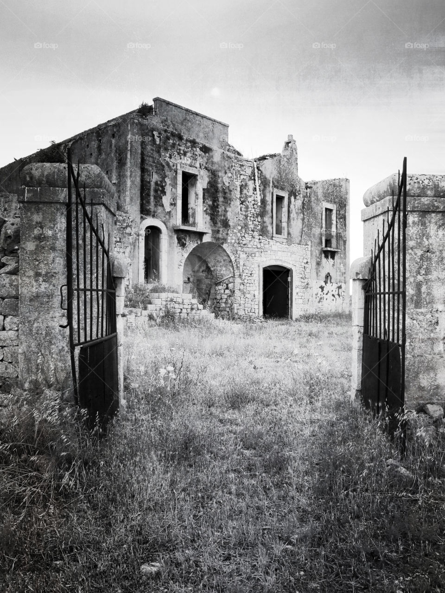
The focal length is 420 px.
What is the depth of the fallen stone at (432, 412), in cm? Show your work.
Edges: (423, 410), (443, 410)
Physical size ≈ 18.7 cm
Size in the image = 443 − 423 = 20 px
Depth = focal length × physical size ÷ size in the image = 420 × 18.7 ÷ 20 = 392.7 cm
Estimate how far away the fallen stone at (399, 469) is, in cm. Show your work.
Edges: (385, 461), (413, 477)
Physical size ≈ 23.7 cm
Size in the image = √((413 − 385)² + (477 − 461)²) = 32 px
Depth = focal length × physical size ÷ size in the image = 420 × 23.7 ÷ 32 = 311.1 cm
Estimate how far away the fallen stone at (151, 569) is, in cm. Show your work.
Edges: (140, 568), (161, 568)
Physical size ≈ 10.7 cm
Size in the image = 161 − 140 = 21 px
Depth = focal length × physical size ÷ size in the image = 420 × 10.7 ÷ 21 = 214.0 cm
